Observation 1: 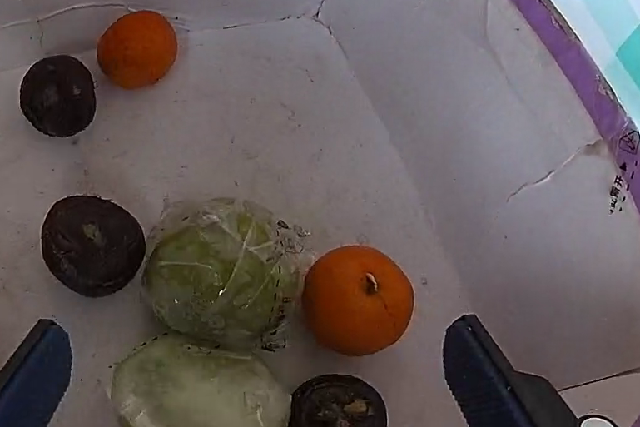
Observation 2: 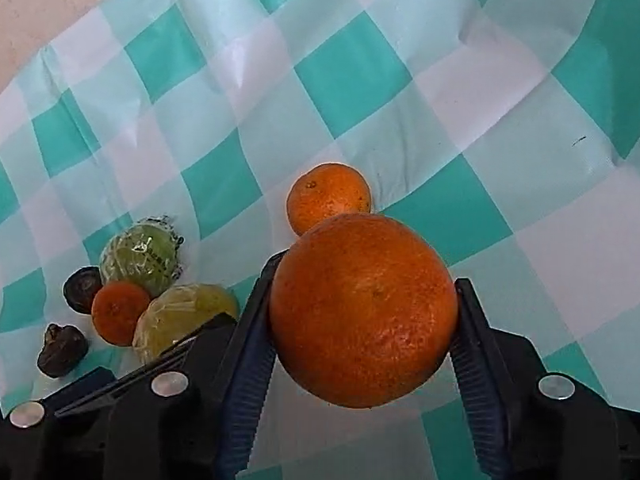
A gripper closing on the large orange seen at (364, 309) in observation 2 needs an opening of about 1.7 inches.
